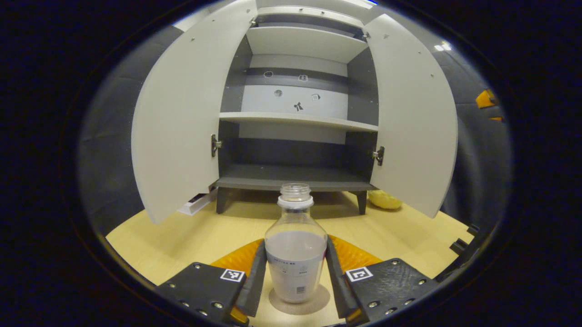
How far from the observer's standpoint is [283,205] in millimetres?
127

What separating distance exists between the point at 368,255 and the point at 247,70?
830mm

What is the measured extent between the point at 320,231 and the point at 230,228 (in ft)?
1.14

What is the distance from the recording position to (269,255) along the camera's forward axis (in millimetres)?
120

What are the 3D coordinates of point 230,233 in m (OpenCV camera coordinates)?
(-0.172, 0.220, 0.348)

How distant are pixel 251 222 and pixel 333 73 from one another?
844 millimetres

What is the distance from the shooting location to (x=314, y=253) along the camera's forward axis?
115 millimetres

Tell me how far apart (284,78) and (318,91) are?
188 mm

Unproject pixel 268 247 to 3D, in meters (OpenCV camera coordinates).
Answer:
(-0.023, 0.094, 0.123)

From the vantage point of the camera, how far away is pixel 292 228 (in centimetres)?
12.6

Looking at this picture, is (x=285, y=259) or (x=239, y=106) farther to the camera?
(x=239, y=106)

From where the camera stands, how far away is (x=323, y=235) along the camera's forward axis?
0.420 ft

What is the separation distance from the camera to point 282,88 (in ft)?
2.02

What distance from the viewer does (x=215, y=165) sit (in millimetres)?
364

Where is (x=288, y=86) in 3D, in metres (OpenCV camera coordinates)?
(-0.012, -0.441, 0.614)

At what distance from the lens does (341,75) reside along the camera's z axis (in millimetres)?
593

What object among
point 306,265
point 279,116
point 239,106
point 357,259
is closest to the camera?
point 357,259

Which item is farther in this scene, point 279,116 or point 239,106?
point 239,106

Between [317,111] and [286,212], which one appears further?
[317,111]

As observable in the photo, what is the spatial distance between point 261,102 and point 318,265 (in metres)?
0.72

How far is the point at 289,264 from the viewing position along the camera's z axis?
112mm

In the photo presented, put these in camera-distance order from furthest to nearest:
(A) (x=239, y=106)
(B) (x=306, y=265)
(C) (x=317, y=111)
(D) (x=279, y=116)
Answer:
(C) (x=317, y=111)
(A) (x=239, y=106)
(D) (x=279, y=116)
(B) (x=306, y=265)

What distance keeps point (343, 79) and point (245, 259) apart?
0.85 meters
